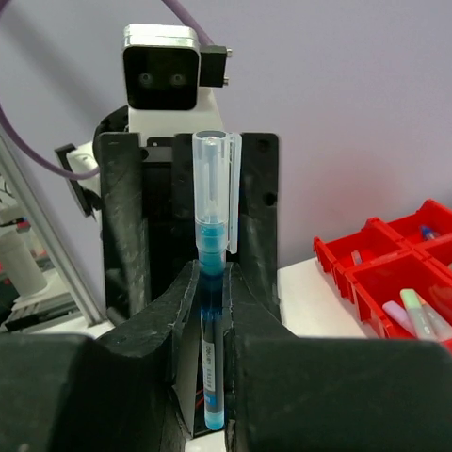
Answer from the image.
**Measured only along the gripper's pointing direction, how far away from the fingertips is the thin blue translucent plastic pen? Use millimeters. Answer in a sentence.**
The remaining forward travel before the fingers are even with the thin blue translucent plastic pen is 9mm.

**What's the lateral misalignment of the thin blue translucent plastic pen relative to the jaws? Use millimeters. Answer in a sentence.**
The lateral move that lines the hand up with the thin blue translucent plastic pen is 2mm right.

